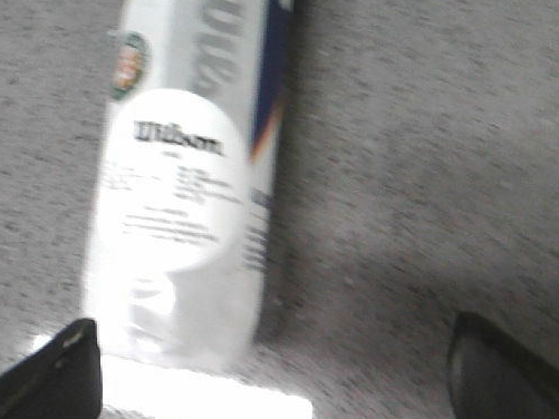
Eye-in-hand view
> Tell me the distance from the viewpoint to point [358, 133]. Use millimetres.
It's roughly 283 millimetres from the lens.
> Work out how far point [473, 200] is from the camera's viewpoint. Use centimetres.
Somewhere near 27.0 centimetres.
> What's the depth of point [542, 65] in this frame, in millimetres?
Point [542, 65] sits about 280 millimetres away.
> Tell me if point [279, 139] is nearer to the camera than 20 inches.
yes
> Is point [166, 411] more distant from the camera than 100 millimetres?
yes
